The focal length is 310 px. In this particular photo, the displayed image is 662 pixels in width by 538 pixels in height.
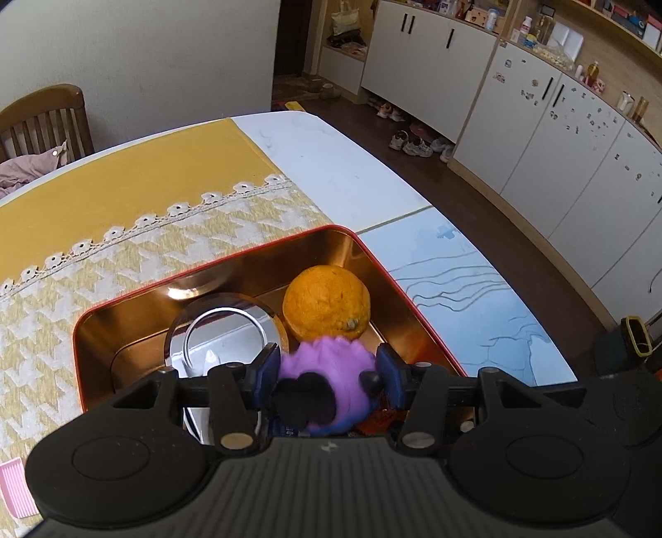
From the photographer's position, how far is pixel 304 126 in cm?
41.1

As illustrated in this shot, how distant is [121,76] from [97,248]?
0.875 metres

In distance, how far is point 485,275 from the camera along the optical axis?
28.7 cm

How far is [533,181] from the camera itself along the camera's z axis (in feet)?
4.643

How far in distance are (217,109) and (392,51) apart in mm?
1529

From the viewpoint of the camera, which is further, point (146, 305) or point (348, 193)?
point (348, 193)

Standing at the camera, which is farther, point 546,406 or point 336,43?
point 336,43

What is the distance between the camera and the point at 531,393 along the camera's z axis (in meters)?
0.073

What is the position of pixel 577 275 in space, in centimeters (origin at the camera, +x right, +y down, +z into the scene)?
(144.7, -0.3, 136.6)

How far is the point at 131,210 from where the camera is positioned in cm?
26.1

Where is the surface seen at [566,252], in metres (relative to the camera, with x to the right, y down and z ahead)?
(1.369, -0.134, 1.390)

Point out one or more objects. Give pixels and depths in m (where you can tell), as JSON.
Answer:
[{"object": "pink comb", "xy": [15, 488]}, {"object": "red-rimmed copper tin", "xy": [232, 257], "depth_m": 0.172}, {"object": "round mirror", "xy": [232, 327]}, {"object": "purple toy", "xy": [331, 368], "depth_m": 0.127}]

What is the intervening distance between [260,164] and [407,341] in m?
0.254

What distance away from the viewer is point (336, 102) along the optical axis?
2.294m

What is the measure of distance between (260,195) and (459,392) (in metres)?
0.264

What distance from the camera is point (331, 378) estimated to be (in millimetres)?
124

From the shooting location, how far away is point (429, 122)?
72.73 inches

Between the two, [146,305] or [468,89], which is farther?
[468,89]
